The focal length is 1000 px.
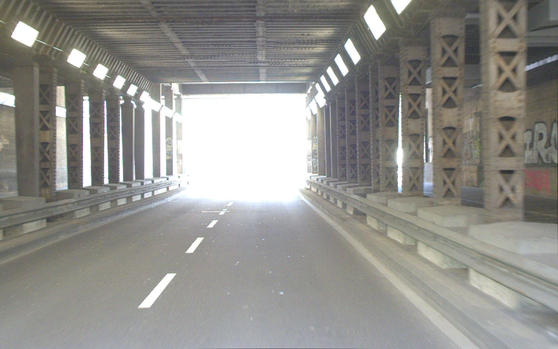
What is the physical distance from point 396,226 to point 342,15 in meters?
6.84

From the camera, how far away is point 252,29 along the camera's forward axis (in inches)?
967

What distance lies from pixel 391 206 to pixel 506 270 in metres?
9.28

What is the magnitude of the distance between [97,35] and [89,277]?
13374 mm

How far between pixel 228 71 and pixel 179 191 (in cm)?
1059

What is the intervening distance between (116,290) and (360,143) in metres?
19.2

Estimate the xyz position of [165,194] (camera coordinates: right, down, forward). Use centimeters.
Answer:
(-459, 96, 4083)

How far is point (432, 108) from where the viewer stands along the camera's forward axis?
58.8 feet

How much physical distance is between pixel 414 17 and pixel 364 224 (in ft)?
15.8

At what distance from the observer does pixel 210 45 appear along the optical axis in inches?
1100

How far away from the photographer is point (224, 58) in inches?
1237

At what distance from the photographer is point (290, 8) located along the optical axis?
20.9 metres

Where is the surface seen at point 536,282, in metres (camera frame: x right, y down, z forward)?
(2.08, 0.89, 8.01)

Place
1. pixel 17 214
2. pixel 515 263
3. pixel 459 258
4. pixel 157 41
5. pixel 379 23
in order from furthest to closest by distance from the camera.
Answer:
pixel 157 41, pixel 379 23, pixel 17 214, pixel 459 258, pixel 515 263

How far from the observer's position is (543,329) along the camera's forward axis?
783 centimetres

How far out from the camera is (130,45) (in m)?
27.6

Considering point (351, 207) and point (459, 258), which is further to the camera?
point (351, 207)

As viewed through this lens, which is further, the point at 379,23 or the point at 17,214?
the point at 379,23

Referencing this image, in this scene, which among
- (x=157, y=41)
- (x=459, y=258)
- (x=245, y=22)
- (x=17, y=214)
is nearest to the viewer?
(x=459, y=258)

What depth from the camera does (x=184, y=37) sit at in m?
26.1

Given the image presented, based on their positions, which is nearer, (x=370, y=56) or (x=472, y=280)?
(x=472, y=280)

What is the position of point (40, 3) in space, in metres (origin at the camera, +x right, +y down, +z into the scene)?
(-4.69, -3.29, 19.73)

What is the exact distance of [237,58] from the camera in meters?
31.5
